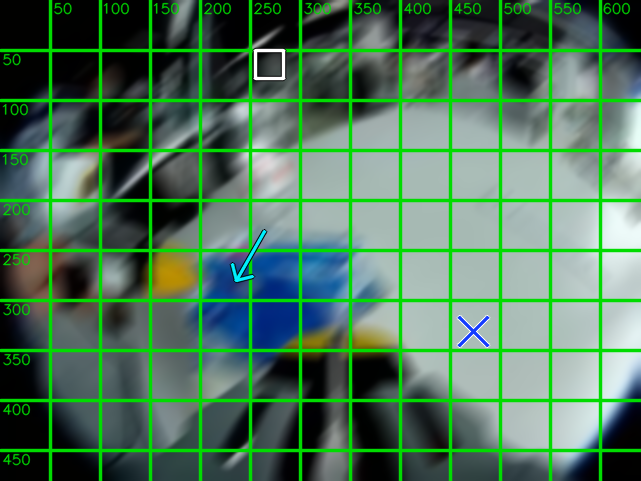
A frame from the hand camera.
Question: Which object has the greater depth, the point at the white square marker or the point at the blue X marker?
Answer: the point at the white square marker

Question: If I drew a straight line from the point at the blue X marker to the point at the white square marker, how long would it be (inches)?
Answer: 189.2 in

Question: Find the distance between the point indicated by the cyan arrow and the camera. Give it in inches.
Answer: 6.4 in

